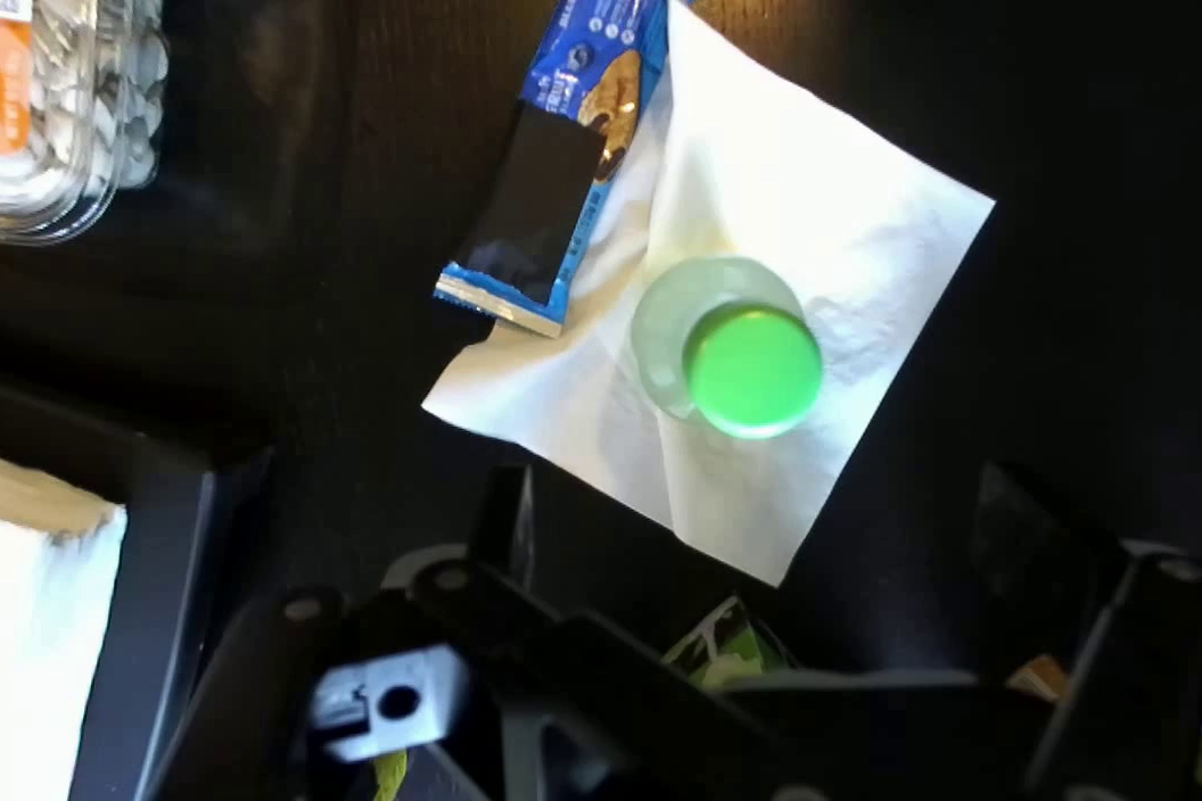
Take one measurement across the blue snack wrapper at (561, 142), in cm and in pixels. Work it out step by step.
Physical size ≈ 4.0 cm
Opposite edges: (517, 126), (619, 165)
Apparent size = √((619 - 517)² + (165 - 126)²) = 109 px
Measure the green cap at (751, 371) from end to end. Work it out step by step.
Physical size ≈ 2.5 cm
Opposite edges: (684, 371), (822, 371)
Apparent size = 822 - 684 = 138 px
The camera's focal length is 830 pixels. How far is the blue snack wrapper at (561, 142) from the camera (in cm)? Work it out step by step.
Distance from the camera = focal length · physical size / apparent size = 830 · 4.0 / 109 = 30.5 cm
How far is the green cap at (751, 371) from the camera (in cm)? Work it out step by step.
Distance from the camera = focal length · physical size / apparent size = 830 · 2.5 / 138 = 15.0 cm
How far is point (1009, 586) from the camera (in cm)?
15.0
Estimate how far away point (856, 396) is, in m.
0.319
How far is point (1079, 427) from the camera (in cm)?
32.0
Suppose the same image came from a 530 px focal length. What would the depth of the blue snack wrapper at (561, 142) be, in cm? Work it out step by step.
Distance from the camera = focal length · physical size / apparent size = 530 · 4.0 / 109 = 19.4 cm
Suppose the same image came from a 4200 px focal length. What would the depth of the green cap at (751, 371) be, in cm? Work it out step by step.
Distance from the camera = focal length · physical size / apparent size = 4200 · 2.5 / 138 = 76.1 cm
